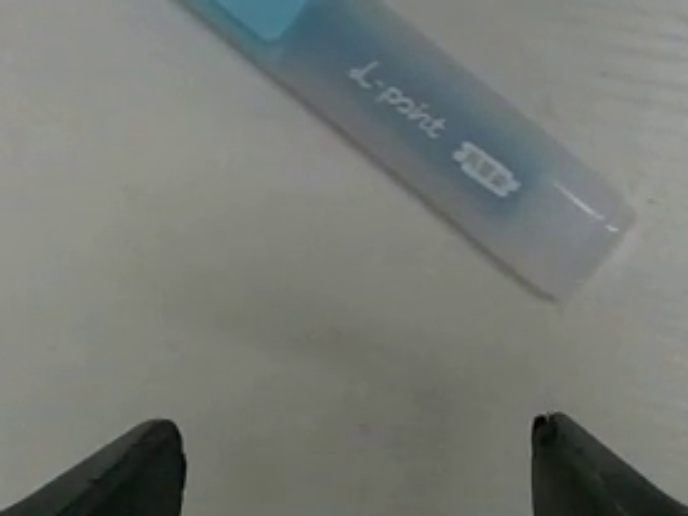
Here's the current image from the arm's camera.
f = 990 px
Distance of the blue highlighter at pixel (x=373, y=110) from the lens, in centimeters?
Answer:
19.4 centimeters.
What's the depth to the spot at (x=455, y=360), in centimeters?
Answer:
19.9 centimeters.
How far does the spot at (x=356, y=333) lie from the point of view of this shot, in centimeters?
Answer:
20.4 centimeters.
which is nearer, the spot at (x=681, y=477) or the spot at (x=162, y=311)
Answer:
The spot at (x=681, y=477).
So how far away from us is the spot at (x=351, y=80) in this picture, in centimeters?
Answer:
19.2 centimeters.
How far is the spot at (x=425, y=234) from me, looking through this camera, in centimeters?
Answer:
20.0 centimeters.
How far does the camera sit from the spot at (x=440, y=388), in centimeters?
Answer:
20.0 centimeters.
